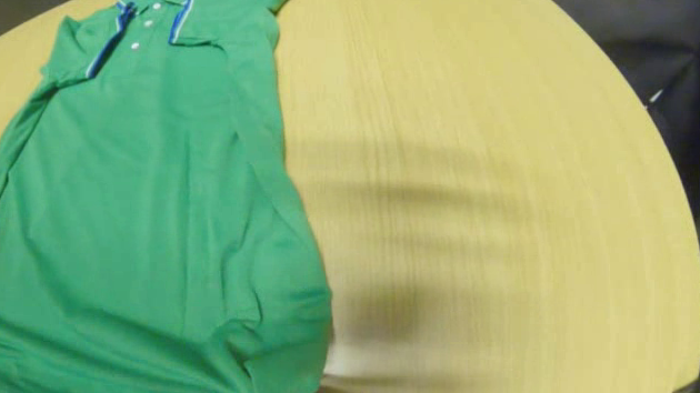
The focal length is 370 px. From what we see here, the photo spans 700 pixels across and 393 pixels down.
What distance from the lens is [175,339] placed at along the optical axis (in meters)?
0.17

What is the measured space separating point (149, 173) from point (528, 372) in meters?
0.29

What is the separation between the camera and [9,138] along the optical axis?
0.23m

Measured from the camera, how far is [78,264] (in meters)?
0.18

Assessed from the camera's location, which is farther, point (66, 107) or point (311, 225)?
point (66, 107)

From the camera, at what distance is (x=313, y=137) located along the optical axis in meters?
0.24

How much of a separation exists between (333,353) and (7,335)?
9.58 inches

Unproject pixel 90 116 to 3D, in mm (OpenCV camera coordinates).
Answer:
(-222, -94, 250)

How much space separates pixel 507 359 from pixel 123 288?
0.784 feet

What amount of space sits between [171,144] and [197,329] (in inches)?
5.81

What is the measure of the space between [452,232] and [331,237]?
0.238 feet

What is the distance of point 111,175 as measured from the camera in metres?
0.22

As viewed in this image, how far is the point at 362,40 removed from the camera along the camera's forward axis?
28.7 centimetres

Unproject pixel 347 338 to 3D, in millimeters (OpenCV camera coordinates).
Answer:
(1, 86, 178)

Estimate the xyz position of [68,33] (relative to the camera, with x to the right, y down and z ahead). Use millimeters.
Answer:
(-337, -270, 309)

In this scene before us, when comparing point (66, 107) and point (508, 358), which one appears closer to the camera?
point (508, 358)

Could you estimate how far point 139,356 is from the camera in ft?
0.51

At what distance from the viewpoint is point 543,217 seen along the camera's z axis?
0.692ft

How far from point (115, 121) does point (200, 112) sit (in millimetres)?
81

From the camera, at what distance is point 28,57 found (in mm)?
331

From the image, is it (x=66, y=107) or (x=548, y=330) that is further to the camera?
(x=66, y=107)
